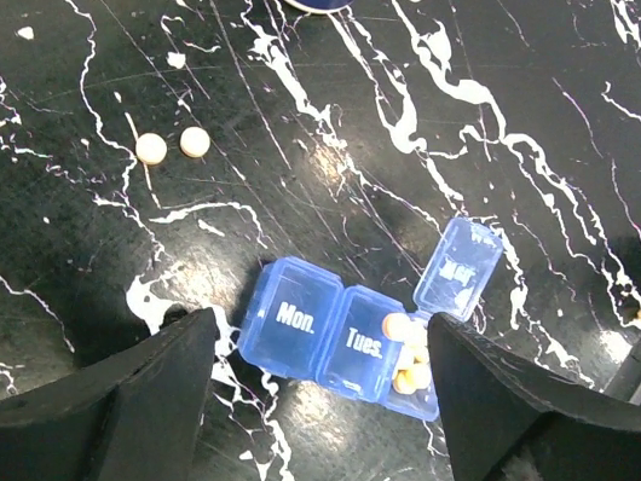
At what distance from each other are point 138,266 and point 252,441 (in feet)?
0.255

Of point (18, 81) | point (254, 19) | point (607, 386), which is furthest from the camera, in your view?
point (607, 386)

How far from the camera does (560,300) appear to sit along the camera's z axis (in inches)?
9.59

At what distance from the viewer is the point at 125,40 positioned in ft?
0.568

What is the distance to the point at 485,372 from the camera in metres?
0.096

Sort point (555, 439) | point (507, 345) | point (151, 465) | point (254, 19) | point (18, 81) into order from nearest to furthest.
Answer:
point (555, 439) < point (151, 465) < point (18, 81) < point (254, 19) < point (507, 345)

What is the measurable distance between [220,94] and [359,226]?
7.7cm

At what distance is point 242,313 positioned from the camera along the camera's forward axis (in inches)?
7.05

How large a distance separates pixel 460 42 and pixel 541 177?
0.263 ft

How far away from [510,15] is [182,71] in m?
0.175

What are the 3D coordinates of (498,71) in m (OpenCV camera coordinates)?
(0.091, -0.086, 0.242)

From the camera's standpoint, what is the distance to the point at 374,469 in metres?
0.193

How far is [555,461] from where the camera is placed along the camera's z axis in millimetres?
66

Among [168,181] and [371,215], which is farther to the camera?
[371,215]

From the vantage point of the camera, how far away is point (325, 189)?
198 millimetres

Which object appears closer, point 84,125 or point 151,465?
point 151,465

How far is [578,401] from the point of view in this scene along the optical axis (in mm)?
78

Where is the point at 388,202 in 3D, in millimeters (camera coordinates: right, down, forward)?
(30, -17, 209)

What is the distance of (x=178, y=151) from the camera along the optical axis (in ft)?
0.578

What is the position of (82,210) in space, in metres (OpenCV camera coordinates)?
(-0.081, -0.010, 0.162)

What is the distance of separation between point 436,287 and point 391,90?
92 mm

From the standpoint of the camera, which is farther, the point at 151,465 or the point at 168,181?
the point at 168,181

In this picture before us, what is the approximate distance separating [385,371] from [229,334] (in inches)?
2.38
